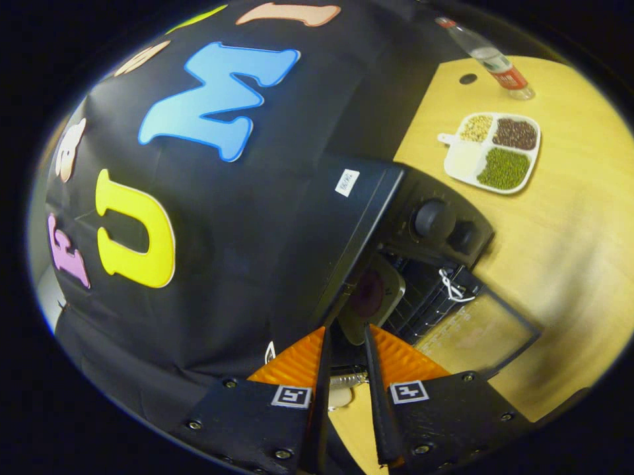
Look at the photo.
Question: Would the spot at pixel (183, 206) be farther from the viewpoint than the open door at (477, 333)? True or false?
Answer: True

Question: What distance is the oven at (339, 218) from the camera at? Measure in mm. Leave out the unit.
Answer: 205

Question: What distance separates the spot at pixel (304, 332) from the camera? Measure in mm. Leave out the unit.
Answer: 211

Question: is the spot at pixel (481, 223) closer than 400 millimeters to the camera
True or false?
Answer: True

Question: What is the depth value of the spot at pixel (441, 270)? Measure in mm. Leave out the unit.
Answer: 203

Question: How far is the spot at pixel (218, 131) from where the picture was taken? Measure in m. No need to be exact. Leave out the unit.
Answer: 0.35

